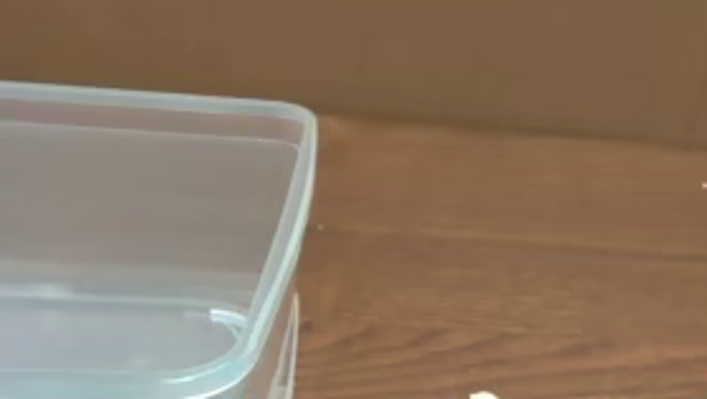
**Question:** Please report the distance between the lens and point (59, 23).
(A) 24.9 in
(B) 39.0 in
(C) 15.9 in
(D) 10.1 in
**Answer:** A

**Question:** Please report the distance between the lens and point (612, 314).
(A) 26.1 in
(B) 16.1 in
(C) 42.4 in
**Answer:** B

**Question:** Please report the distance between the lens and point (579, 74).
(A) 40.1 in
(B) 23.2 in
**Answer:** B

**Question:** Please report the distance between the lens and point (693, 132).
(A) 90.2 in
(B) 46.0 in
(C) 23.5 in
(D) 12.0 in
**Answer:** C

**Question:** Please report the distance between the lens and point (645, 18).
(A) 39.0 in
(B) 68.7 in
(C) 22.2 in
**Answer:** C

